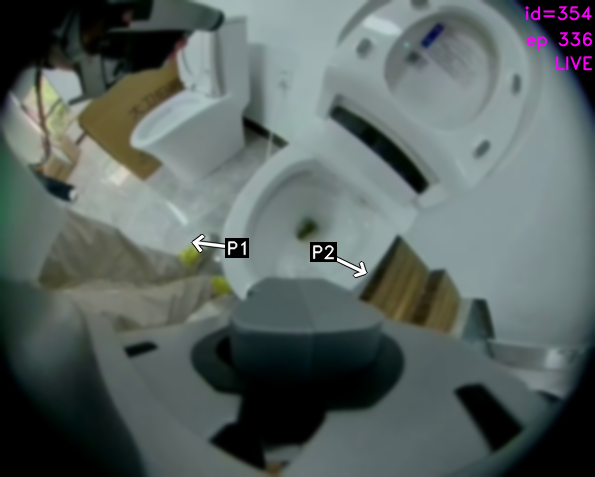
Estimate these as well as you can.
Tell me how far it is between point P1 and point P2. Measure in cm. 74.0
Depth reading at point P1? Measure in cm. 60.6
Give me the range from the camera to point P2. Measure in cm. 33.9
